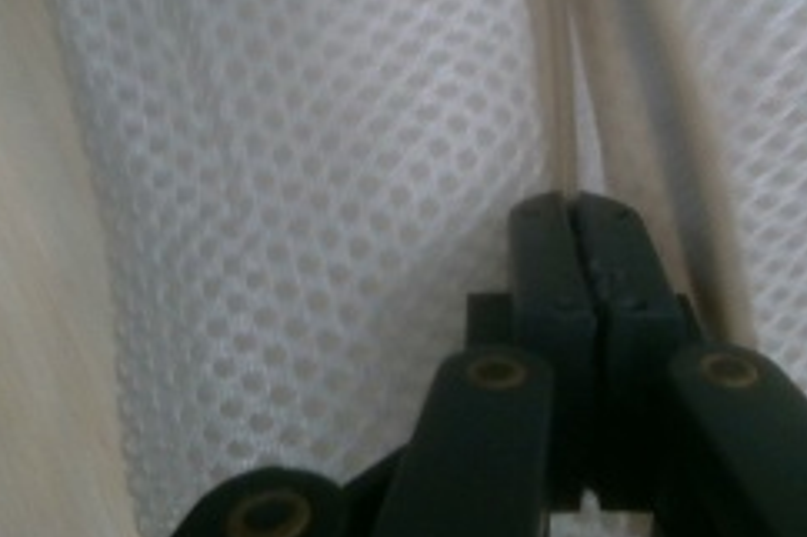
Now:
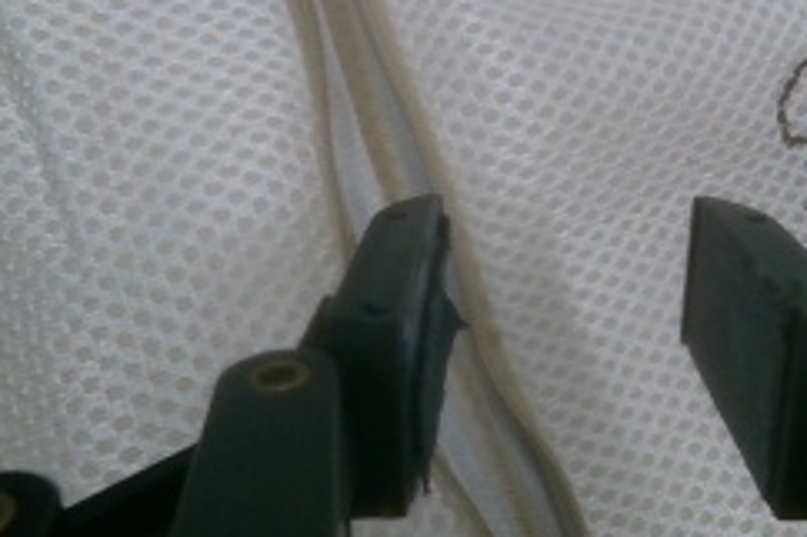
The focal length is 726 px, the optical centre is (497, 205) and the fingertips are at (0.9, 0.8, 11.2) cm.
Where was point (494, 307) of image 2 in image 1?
[754, 308]
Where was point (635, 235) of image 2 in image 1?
out of view
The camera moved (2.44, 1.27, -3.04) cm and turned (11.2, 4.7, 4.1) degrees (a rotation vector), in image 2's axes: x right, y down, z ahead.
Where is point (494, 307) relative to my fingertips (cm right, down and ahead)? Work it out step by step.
In image 1: (754, 308)
Lens distortion: small
Corrected for the turn = (754, 308) rotated by (-11.2, -4.7, -4.1) degrees = (710, 437)
Shift in x = 710 - 494 = 216 px
Pixels from centre = 710 - 497 = 213 px
Depth = (focal length * move right - pixels from centre * move ahead) / shift = (726 * 2.44 - 213 * (-3.04)) / 216 = (1771.44 - (-647.52)) / 216 = 2418.96 / 216 = 11.2 cm
Right of the camera = (x - centre x) * depth / focal length = (494 - 497) * 11.2 / 726 = 0.0 cm
Down from the camera = (y - centre y) * depth / focal length = (307 - 205) * 11.2 / 726 = 1.6 cm
Offset = (right, down, depth) - fingertips = (0.0, 1.6, 11.2) - (0.9, 0.8, 11.2) = (-0.9, 0.8, 0.0) cm
Between the fingers? yes
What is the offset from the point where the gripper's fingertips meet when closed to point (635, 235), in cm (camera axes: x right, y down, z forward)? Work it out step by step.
In image 1: out of view, so can't triangulate
Depth ~ 13.8 cm
Right of the camera = (x - centre x) * depth / focal length = (635 - 497) * 13.8 / 726 = 2.6 cm
Down from the camera = (y - centre y) * depth / focal length = (235 - 205) * 13.8 / 726 = 0.6 cm
Offset = (right, down, depth) - fingertips = (2.6, 0.6, 13.8) - (0.9, 0.8, 11.2) = (1.7, -0.2, 2.6) cm
Between the fingers? no
